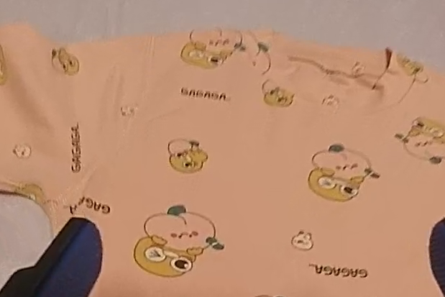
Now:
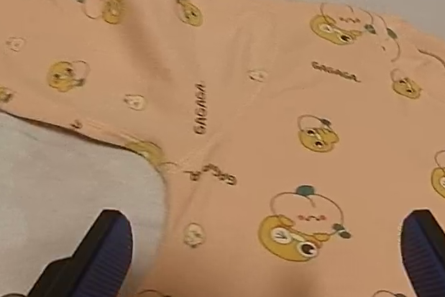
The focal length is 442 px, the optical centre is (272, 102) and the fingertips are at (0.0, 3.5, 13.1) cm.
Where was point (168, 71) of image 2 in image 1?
[47, 119]
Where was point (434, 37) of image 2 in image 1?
[309, 42]
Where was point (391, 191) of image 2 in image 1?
[266, 199]
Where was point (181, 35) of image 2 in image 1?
[57, 85]
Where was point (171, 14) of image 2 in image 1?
[48, 68]
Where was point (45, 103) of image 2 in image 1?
out of view
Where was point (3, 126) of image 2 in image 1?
out of view
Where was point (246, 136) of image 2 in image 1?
[118, 168]
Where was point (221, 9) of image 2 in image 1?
[97, 55]
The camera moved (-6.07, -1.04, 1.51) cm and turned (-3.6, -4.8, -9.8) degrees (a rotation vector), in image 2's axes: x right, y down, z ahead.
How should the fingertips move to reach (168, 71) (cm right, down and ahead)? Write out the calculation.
In image 1: (47, 119)
Lens distortion: too large to triangulate
Depth ~ 25.4 cm
Right of the camera = (x - centre x) * depth / focal length = (168 - 272) * 25.4 / 442 = -6.0 cm
Down from the camera = (y - centre y) * depth / focal length = (71 - 102) * 25.4 / 442 = -1.8 cm
Offset = (right, down, depth) - fingertips = (-6.0, -1.8, 25.4) - (0.0, 3.5, 13.1) = (-6.0, -5.3, 12.3) cm
Would closing now pinch that exact spot? no
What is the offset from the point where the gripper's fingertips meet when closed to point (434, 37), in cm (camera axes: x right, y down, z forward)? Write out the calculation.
In image 1: (309, 42)
Lens distortion: too large to triangulate
Depth ~ 34.1 cm
Right of the camera ~ 13.2 cm
Down from the camera ~ -5.3 cm
Offset = (right, down, depth) - fingertips = (13.2, -5.3, 34.1) - (0.0, 3.5, 13.1) = (13.2, -8.8, 21.0) cm
Would closing now pinch that exact spot? no
